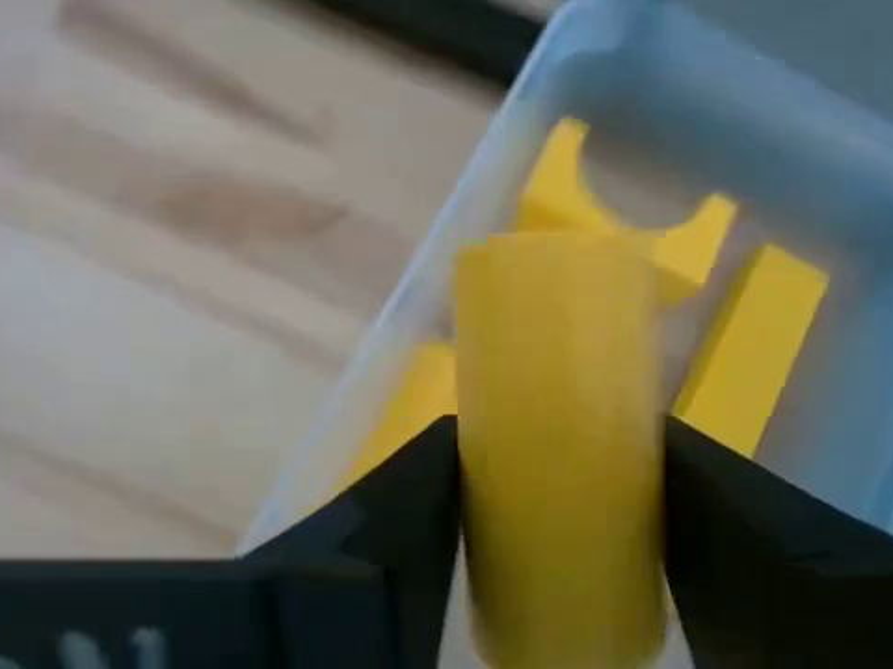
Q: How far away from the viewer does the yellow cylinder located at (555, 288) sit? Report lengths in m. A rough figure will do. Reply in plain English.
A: That's 0.08m.
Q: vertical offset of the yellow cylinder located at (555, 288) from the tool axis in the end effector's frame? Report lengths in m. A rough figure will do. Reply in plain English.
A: Offset is 0.03m up.
